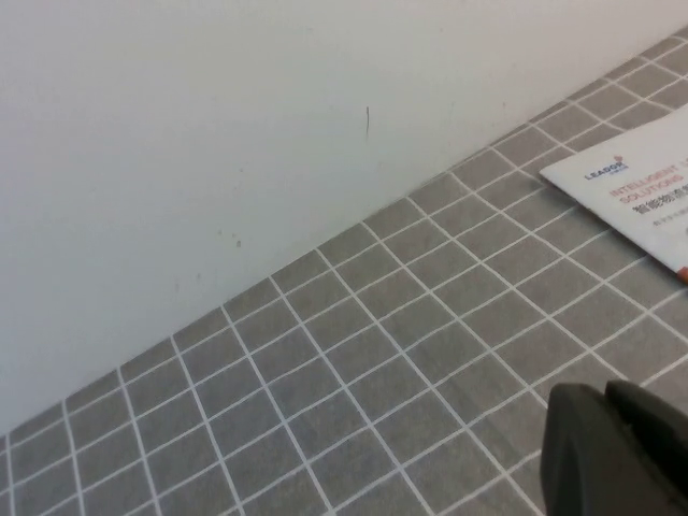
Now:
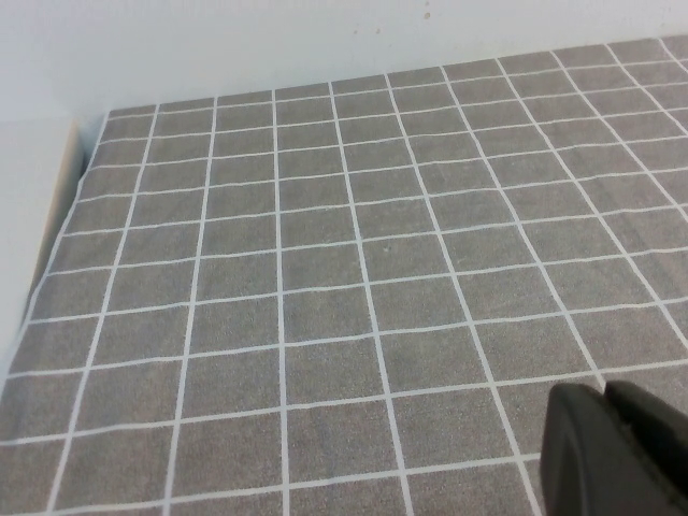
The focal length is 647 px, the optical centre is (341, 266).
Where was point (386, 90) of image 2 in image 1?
[229, 328]
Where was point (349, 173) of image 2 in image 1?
[224, 459]
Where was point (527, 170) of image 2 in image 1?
[387, 389]
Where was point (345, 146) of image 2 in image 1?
[210, 422]
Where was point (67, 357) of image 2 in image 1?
out of view
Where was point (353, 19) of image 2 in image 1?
[170, 278]
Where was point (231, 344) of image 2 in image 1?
out of view
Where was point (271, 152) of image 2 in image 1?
[139, 459]
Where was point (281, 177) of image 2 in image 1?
[158, 494]
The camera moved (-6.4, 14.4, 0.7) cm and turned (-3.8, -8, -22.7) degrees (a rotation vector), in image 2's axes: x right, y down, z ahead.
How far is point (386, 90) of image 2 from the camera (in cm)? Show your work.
Same point in image 1: (229, 328)
Lens distortion: small
With the camera's turn undone = (229, 328) rotated by (3.8, 8, 22.7) degrees = (312, 256)
Disparity in y = 256 - 90 = 166 px
Pixels from centre = 256 - 266 = -10 px
Depth = (focal length * move down - pixels from centre * move ahead) / disparity = (647 * 14.4 - (-10) * 0.7) / 166 = (9316.8 - (-7)) / 166 = 9323.8 / 166 = 56.2 cm
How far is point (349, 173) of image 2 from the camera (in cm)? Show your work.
Same point in image 1: (224, 459)
Lens distortion: small
With the camera's turn undone = (224, 459) rotated by (3.8, 8, 22.7) degrees = (260, 370)
Disparity in y = 370 - 173 = 197 px
Pixels from centre = 370 - 266 = 104 px
Depth = (focal length * move down - pixels from centre * move ahead) / disparity = (647 * 14.4 - 104 * 0.7) / 197 = (9316.8 - 72.8) / 197 = 9244 / 197 = 46.9 cm
